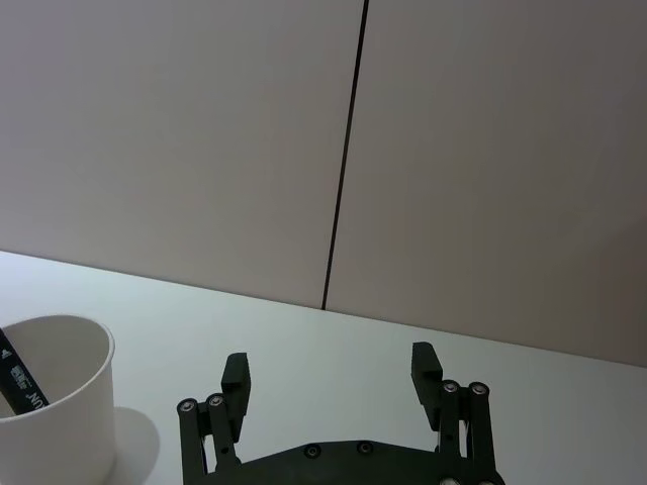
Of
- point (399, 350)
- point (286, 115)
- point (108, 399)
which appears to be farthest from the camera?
point (399, 350)

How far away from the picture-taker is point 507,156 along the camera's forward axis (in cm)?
37.2

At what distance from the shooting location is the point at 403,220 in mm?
419

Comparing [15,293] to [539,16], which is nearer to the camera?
[539,16]

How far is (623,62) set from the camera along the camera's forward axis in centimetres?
32.3

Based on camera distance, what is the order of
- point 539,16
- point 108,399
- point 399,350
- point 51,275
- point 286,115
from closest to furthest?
point 108,399 → point 539,16 → point 286,115 → point 399,350 → point 51,275

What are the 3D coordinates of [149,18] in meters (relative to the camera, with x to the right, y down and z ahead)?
(-0.162, -0.211, 0.370)

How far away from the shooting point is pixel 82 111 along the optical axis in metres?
0.423

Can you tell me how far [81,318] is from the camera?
10.70 inches

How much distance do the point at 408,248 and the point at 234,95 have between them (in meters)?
0.239

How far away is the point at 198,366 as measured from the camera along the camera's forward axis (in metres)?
0.390

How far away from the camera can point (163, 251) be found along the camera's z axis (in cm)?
48.7

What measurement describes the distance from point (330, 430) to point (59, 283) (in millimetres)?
370

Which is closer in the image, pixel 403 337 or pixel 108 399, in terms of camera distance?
pixel 108 399

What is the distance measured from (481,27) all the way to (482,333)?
0.323 m

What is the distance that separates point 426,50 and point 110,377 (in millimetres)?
354

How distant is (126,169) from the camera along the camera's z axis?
0.446 metres

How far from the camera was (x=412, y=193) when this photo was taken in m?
0.404

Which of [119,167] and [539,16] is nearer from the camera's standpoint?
[539,16]

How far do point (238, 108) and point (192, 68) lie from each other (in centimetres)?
5.7

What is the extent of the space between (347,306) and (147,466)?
0.260m

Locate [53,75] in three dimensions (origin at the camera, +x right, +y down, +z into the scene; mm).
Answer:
(-280, -175, 410)

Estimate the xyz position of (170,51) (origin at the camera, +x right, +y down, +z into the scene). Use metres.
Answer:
(-0.146, -0.185, 0.381)
